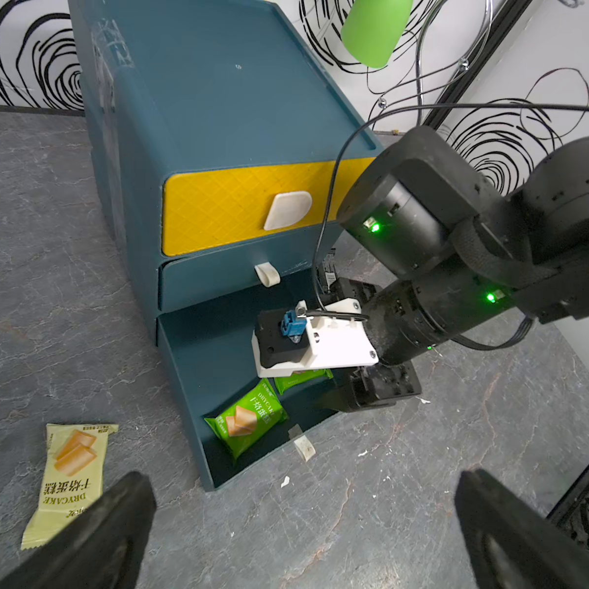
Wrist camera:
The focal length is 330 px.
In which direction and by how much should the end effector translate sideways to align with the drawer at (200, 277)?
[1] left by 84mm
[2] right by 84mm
[1]
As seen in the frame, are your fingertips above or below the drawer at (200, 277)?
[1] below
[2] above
[1]
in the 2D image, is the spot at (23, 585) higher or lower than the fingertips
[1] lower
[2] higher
[1]
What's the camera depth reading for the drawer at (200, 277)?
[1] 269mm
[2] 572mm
[1]
